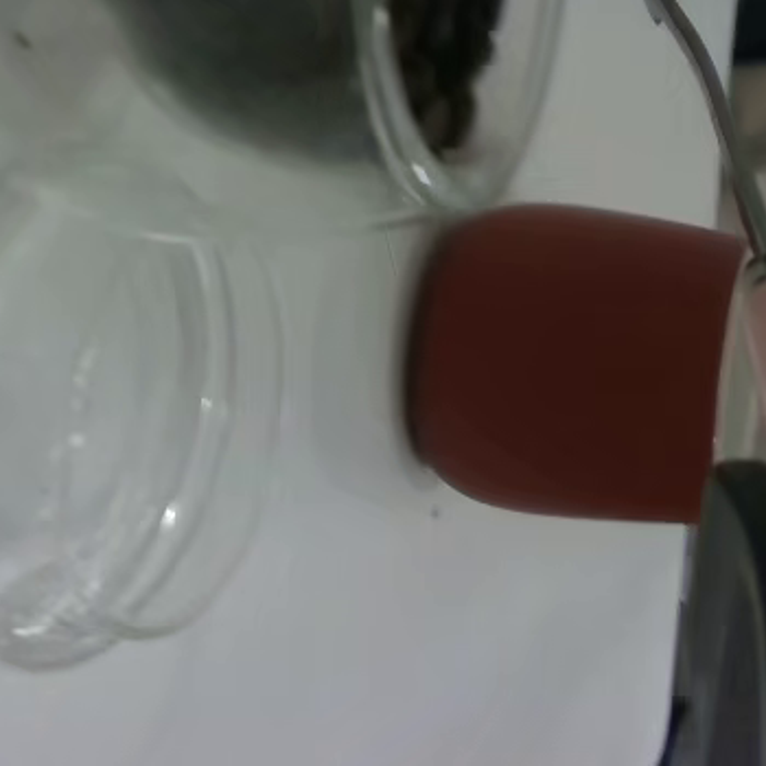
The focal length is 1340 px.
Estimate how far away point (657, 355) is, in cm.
35.3
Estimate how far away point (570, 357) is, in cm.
36.1
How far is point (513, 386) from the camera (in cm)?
36.6
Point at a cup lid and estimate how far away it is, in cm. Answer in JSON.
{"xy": [79, 447], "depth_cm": 24.9}
